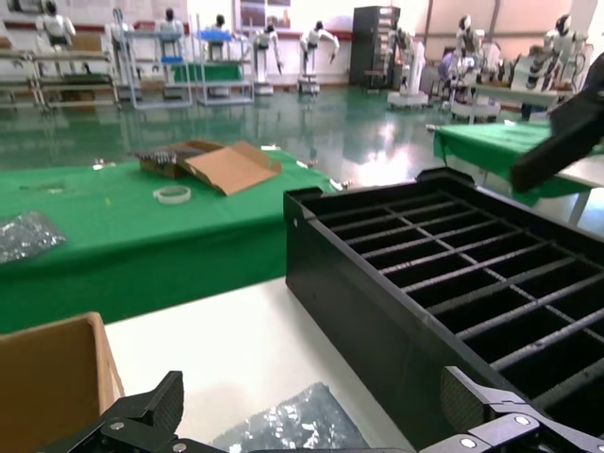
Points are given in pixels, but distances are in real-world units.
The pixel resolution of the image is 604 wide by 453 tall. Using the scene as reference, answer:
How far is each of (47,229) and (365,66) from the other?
7800 mm

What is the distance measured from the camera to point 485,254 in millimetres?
495

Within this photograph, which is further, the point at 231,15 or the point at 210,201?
the point at 231,15

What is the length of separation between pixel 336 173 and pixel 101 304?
2763 millimetres

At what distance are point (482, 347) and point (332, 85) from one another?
27.556ft

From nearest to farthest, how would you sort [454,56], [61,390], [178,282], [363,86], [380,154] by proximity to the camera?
[61,390], [178,282], [380,154], [454,56], [363,86]

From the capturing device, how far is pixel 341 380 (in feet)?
1.447

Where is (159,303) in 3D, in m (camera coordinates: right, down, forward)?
(-0.312, 0.174, 0.819)

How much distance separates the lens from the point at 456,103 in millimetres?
5732

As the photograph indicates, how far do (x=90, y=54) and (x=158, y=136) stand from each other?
2.227m

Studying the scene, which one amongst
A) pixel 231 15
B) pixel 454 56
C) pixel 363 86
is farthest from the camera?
pixel 363 86

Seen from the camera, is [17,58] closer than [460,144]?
No

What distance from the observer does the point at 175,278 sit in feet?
2.708

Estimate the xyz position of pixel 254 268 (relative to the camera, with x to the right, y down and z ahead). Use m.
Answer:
(-0.112, 0.108, 0.919)

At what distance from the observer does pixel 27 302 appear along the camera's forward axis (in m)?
0.693

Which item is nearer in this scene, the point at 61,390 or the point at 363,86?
the point at 61,390

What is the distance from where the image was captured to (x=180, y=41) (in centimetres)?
598.8

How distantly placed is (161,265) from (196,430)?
0.482 meters

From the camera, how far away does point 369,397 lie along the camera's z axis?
0.421m

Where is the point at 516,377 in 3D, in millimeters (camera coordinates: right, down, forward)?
(194, 137, 327)

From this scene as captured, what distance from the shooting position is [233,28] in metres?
6.908

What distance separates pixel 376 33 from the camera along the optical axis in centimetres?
716.6

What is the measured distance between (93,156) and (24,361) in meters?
3.928
